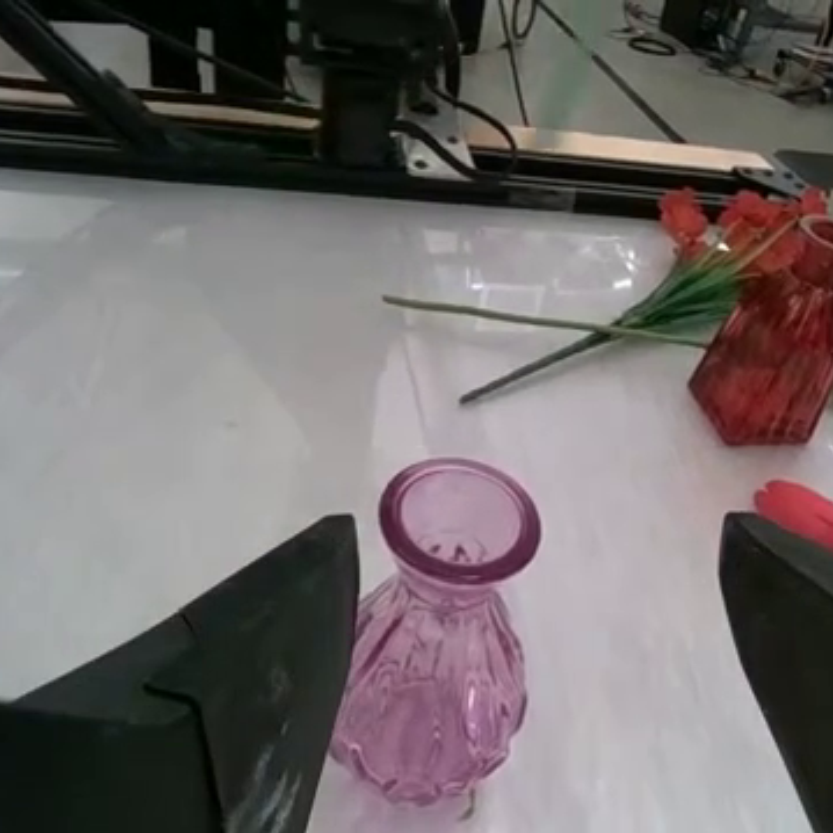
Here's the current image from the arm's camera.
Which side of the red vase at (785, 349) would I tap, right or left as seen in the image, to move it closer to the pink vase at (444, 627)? right
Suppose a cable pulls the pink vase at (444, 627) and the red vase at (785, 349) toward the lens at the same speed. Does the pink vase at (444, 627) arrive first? yes
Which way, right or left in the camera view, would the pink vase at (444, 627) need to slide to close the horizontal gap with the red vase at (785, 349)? right
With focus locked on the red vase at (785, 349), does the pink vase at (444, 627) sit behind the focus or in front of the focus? in front of the focus
